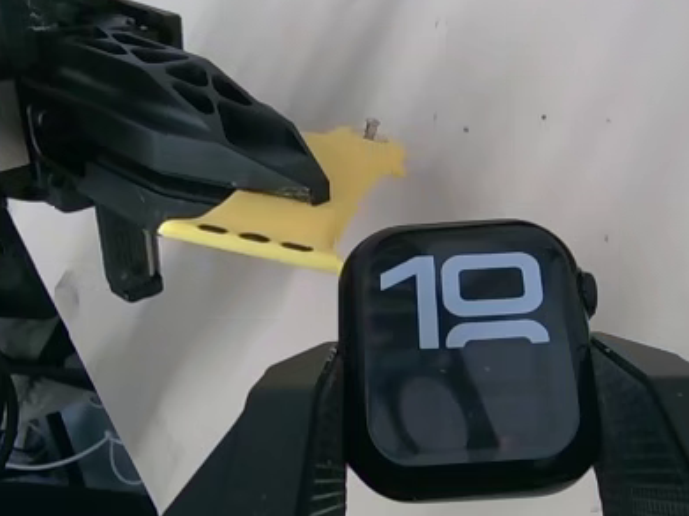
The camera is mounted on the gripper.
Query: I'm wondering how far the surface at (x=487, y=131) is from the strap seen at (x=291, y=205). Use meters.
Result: Straight line: 0.090 meters.
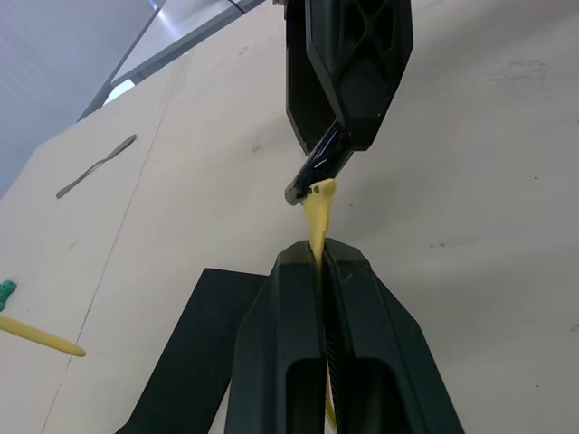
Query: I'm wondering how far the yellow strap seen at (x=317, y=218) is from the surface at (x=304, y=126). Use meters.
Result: Straight line: 0.058 meters.
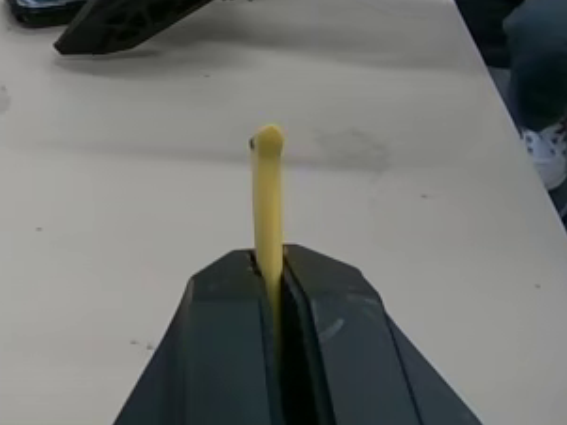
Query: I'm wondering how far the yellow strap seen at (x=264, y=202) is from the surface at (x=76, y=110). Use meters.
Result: Straight line: 0.206 meters.
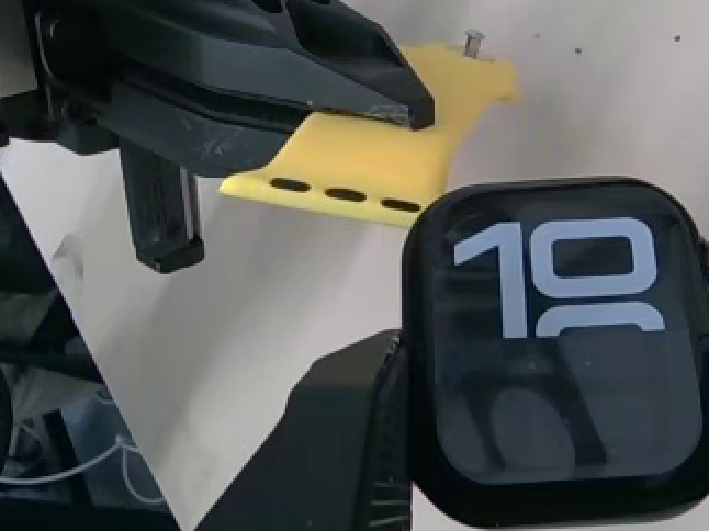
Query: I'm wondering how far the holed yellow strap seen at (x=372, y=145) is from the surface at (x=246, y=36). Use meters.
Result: Straight line: 0.024 meters.
